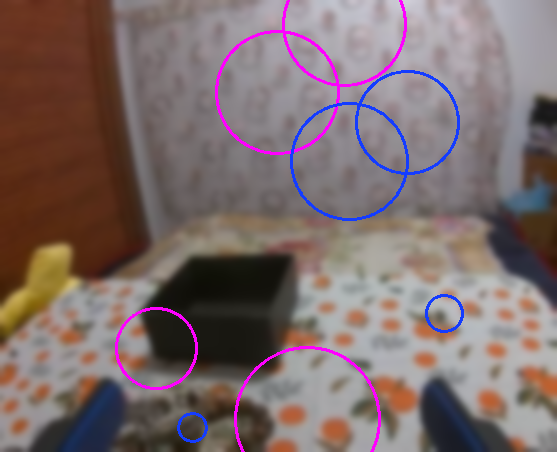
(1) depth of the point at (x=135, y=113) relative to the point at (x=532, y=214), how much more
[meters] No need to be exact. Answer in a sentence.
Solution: I'd say 0.7 m.
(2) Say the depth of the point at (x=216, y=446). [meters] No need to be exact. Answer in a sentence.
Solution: I'd estimate 0.2 m.
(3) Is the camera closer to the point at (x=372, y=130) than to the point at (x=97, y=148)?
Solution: No
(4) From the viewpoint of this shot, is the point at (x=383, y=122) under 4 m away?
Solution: Yes
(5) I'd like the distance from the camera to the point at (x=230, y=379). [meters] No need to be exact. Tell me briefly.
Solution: About 0.3 m.
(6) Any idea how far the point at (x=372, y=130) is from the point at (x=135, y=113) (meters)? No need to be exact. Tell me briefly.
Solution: Around 1.5 m, point to point.
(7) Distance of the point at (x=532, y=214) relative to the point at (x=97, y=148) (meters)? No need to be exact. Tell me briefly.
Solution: Looks like 2.0 m.
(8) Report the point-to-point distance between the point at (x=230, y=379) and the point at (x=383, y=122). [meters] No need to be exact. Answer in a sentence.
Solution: The distance is about 2.0 m.
